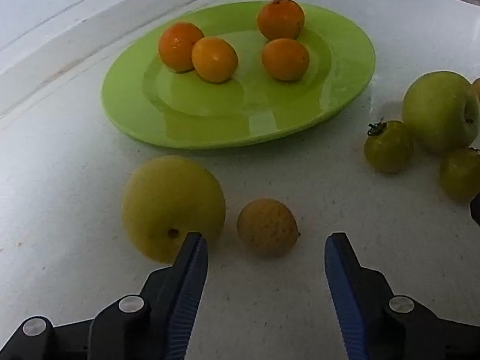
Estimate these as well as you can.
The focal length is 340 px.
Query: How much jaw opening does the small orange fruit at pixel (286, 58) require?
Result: About 35 millimetres
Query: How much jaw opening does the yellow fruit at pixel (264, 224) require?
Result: About 25 millimetres
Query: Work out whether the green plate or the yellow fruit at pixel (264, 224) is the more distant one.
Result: The green plate
